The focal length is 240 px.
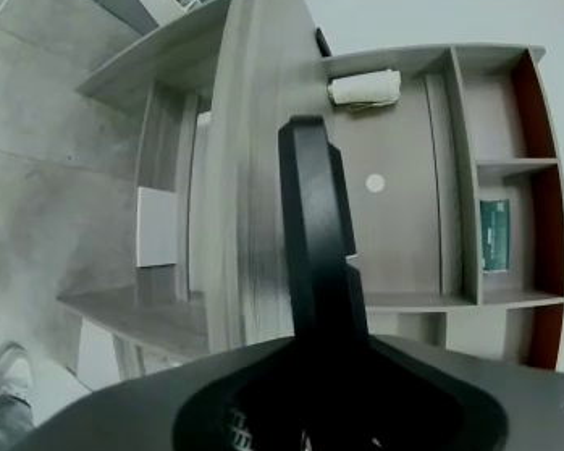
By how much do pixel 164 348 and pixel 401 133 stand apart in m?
0.72

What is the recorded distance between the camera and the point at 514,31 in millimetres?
416

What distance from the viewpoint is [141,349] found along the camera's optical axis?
1.433 feet

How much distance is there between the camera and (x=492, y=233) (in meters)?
0.40

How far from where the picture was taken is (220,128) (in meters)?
0.30

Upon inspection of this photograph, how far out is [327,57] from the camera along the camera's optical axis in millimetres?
549

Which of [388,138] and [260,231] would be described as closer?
[260,231]

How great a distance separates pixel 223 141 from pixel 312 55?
369 mm

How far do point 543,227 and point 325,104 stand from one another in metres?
0.64

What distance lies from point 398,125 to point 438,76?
0.632ft

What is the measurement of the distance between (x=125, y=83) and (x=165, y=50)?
210 millimetres

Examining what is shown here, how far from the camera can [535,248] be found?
1.385 ft

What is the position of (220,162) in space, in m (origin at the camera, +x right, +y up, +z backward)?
(-0.074, 0.074, -0.286)

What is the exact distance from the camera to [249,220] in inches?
10.99

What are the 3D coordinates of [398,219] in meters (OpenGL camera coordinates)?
(0.302, 0.016, -0.587)

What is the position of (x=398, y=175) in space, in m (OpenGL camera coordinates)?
(0.305, 0.134, -0.588)

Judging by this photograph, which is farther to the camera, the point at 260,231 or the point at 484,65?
the point at 484,65

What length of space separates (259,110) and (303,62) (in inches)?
9.30

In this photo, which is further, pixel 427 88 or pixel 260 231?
pixel 427 88

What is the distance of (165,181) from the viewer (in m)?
0.68

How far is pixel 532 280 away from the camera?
42.4cm
